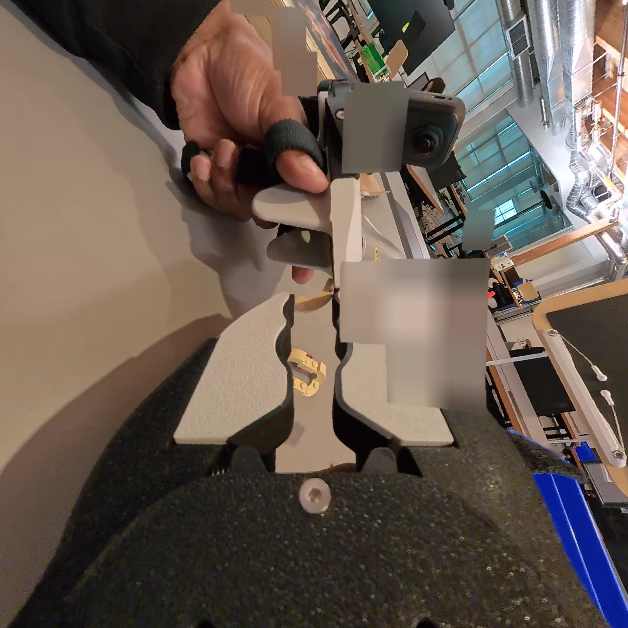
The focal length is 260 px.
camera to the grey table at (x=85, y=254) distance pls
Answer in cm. 13.7 cm.
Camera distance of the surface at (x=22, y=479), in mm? 96 mm.
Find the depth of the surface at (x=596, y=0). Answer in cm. 361.1 cm.
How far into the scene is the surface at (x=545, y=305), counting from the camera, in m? 0.504 m.
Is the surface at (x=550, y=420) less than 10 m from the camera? Yes.
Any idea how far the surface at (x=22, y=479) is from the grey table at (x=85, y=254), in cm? 10.1 cm.
